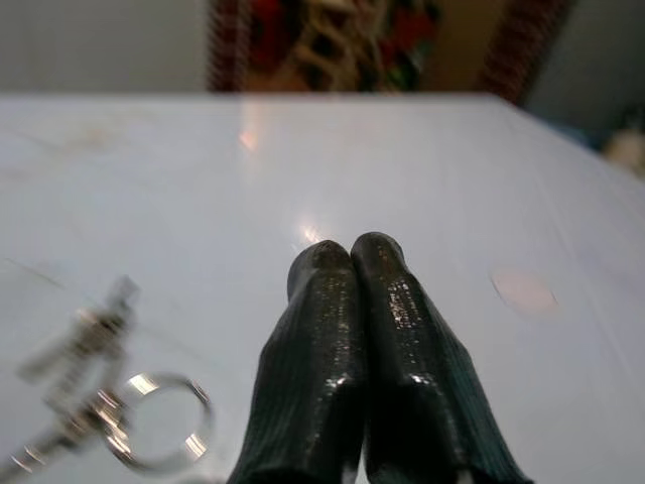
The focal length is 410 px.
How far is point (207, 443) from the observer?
0.18 metres

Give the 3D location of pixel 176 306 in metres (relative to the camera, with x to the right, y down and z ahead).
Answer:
(-0.085, 0.043, 0.242)

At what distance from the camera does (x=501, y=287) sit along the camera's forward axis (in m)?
0.32

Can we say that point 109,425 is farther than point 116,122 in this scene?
No

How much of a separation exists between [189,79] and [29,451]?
2.743 feet

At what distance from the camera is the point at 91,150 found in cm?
37.0

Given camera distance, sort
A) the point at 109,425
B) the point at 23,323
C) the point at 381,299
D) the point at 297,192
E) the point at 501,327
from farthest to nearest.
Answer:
1. the point at 297,192
2. the point at 501,327
3. the point at 23,323
4. the point at 109,425
5. the point at 381,299

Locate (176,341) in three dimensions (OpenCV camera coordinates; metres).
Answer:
(-0.079, 0.059, 0.223)

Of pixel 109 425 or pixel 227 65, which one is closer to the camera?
pixel 109 425

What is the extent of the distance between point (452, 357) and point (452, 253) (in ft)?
0.97

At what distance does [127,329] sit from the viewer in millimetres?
223

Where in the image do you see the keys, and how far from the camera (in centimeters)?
(96, 387), 19.4 centimeters

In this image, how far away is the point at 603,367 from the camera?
0.27m

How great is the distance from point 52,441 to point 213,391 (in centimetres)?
6.7

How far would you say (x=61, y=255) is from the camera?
0.26m

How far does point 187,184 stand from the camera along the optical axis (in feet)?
1.17

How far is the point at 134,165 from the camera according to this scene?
0.36m
